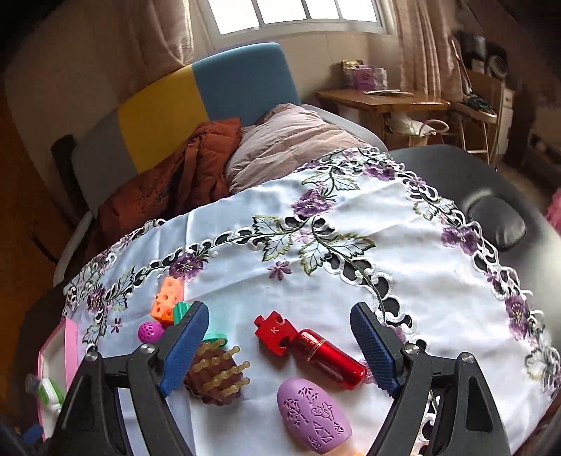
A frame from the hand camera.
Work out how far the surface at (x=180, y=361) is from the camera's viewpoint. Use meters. 0.072 m
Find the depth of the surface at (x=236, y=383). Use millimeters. 153 mm
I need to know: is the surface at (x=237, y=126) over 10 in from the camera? yes
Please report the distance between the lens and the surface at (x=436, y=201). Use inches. 10.4 in
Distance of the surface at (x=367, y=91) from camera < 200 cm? yes
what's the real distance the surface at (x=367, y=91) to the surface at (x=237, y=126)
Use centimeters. 69.3 cm
